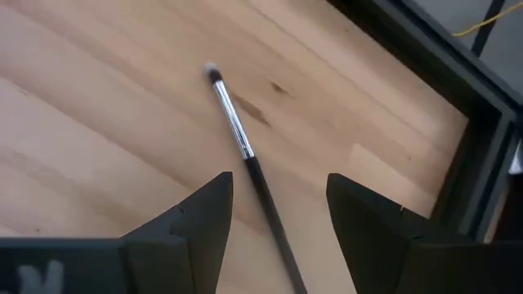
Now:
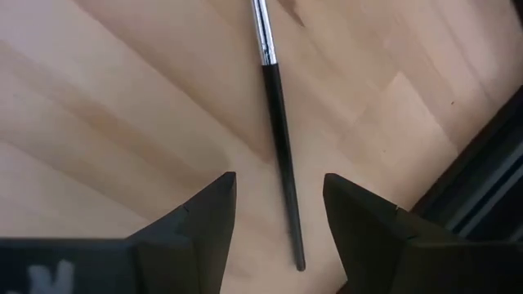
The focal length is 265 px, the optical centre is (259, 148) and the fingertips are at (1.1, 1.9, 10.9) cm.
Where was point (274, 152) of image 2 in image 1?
[266, 223]
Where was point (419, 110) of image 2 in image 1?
[383, 169]
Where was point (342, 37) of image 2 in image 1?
[302, 128]
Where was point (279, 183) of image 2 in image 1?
[273, 242]
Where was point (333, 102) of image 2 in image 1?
[308, 176]
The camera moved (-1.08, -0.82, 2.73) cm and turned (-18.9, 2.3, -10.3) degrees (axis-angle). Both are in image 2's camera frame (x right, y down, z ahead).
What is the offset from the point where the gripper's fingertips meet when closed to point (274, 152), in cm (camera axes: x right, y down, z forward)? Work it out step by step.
Same point in image 1: (266, 223)
Lens distortion: small
Corrected for the turn = (266, 223) rotated by (18.9, -2.3, 10.3) degrees = (250, 133)
Parallax in x = 250 - 274 = -24 px
Pixels from centre = 250 - 259 = -9 px
Depth = (focal length * move right - pixels from centre * move ahead) / parallax = (265 * (-1.08) - (-9) * 2.73) / (-24) = (-286.2 - (-24.57)) / (-24) = -261.63 / (-24) = 10.9 cm
Right of the camera = (x - centre x) * depth / focal length = (274 - 259) * 10.9 / 265 = 0.6 cm
Down from the camera = (y - centre y) * depth / focal length = (152 - 148) * 10.9 / 265 = 0.2 cm
Offset = (right, down, depth) - fingertips = (0.6, 0.2, 10.9) - (1.1, 1.9, 10.9) = (-0.5, -1.7, 0.0) cm
Between the fingers? maybe
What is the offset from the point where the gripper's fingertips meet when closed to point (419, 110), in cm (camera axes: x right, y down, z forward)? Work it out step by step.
Same point in image 1: (383, 169)
Lens distortion: small
Corrected for the turn = (383, 169) rotated by (18.9, -2.3, 10.3) degrees = (374, 102)
Parallax in x = 374 - 419 = -45 px
Pixels from centre = 374 - 259 = 115 px
Depth = (focal length * move right - pixels from centre * move ahead) / parallax = (265 * (-1.08) - 115 * 2.73) / (-45) = (-286.2 - 313.95) / (-45) = -600.15 / (-45) = 13.3 cm
Right of the camera = (x - centre x) * depth / focal length = (419 - 259) * 13.3 / 265 = 8.0 cm
Down from the camera = (y - centre y) * depth / focal length = (110 - 148) * 13.3 / 265 = -1.9 cm
Offset = (right, down, depth) - fingertips = (8.0, -1.9, 13.3) - (1.1, 1.9, 10.9) = (6.9, -3.8, 2.4) cm
Between the fingers? no
